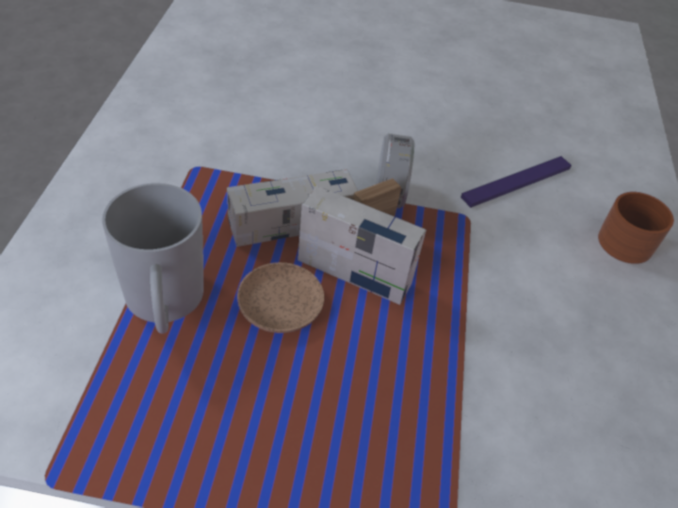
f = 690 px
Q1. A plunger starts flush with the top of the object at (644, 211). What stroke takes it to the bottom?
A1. approximately 50 mm

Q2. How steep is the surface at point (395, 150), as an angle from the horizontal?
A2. approximately 17°

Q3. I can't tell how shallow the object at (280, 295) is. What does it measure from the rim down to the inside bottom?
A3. approximately 12 mm

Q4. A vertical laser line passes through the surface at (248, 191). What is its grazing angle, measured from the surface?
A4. approximately 90°

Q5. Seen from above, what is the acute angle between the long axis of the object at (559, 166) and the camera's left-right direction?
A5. approximately 31°

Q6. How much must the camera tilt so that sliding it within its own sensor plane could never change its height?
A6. approximately 42°

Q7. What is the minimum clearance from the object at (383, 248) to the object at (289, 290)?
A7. approximately 18 mm

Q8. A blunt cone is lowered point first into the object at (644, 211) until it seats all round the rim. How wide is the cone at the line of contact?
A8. approximately 61 mm

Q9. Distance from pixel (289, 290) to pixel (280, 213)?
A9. approximately 86 mm

